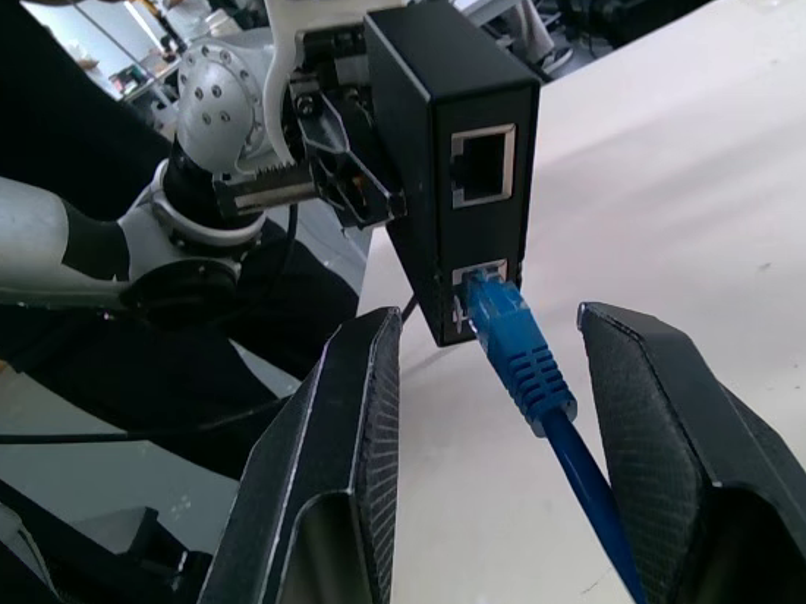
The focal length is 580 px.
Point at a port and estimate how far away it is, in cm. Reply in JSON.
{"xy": [482, 151], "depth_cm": 10.4}
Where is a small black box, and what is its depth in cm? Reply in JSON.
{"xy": [456, 103], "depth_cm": 9.7}
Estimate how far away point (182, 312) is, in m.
0.346
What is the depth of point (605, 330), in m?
0.089
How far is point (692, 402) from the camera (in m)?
0.066
